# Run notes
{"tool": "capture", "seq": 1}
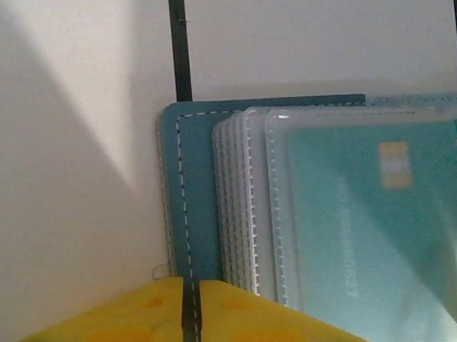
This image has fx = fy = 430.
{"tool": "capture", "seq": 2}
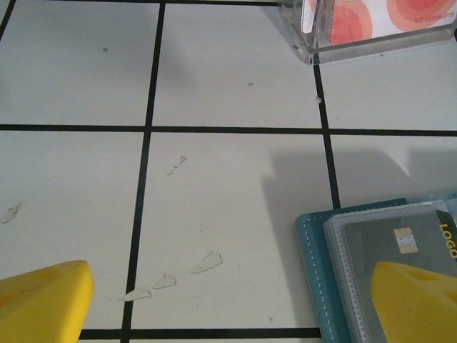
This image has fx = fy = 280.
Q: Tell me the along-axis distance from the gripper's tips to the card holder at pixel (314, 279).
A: 2.1 cm
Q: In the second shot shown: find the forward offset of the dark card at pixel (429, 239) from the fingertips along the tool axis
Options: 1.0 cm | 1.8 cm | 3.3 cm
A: 3.3 cm
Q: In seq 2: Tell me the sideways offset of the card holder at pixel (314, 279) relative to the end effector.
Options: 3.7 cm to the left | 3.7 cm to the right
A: 3.7 cm to the right
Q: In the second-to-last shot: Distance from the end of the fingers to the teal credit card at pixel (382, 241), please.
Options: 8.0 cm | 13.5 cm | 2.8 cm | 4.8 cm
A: 4.8 cm
